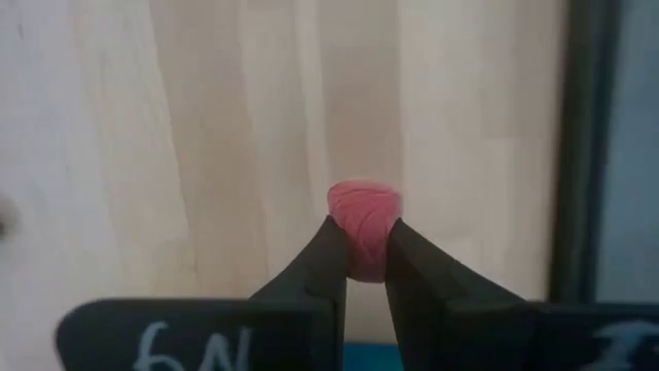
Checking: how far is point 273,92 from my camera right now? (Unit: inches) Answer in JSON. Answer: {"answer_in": 8.2}
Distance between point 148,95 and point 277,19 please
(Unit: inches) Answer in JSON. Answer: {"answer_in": 3.6}
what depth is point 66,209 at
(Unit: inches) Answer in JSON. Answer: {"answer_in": 8.4}
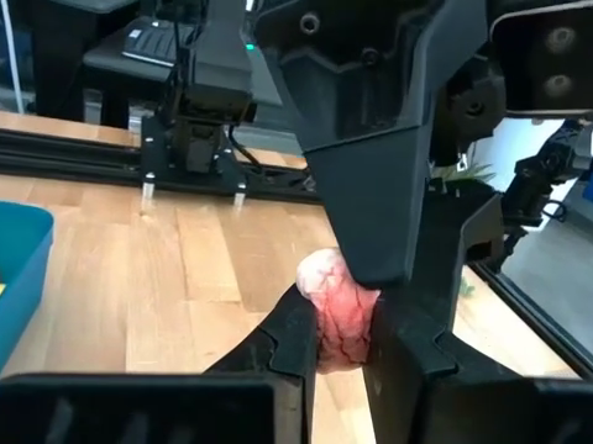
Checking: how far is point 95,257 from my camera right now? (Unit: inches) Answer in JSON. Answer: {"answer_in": 13.6}
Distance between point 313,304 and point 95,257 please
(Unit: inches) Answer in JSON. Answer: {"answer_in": 12.3}
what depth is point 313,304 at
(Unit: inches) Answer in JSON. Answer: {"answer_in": 3.4}
